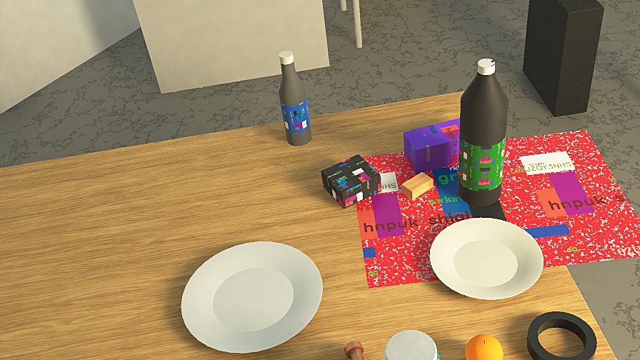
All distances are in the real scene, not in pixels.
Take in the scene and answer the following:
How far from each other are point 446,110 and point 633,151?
1090mm

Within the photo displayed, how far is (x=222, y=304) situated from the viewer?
50.70 inches

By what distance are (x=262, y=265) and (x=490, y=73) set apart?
0.560 m

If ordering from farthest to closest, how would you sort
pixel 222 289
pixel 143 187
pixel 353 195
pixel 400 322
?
pixel 143 187, pixel 353 195, pixel 222 289, pixel 400 322

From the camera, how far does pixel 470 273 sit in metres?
1.278

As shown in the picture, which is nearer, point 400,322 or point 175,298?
point 400,322

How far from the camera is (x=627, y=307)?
1.936 metres

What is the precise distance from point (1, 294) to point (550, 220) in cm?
109.4

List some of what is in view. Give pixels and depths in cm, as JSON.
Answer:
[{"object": "plate", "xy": [486, 258], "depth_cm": 130.2}, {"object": "block", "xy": [417, 186], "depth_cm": 144.7}]

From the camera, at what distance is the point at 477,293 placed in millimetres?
1229

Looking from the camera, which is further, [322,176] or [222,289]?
[322,176]

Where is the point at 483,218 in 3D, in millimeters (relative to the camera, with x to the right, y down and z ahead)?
(320, 75, 1359)

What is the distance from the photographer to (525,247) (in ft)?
4.267

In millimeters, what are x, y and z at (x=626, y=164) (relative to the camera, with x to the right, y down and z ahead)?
(1051, -53, 2378)

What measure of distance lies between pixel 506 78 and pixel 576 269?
41.24 inches

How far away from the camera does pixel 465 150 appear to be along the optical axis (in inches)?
52.97

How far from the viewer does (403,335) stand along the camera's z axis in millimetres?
1043

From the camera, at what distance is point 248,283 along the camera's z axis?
4.329 ft
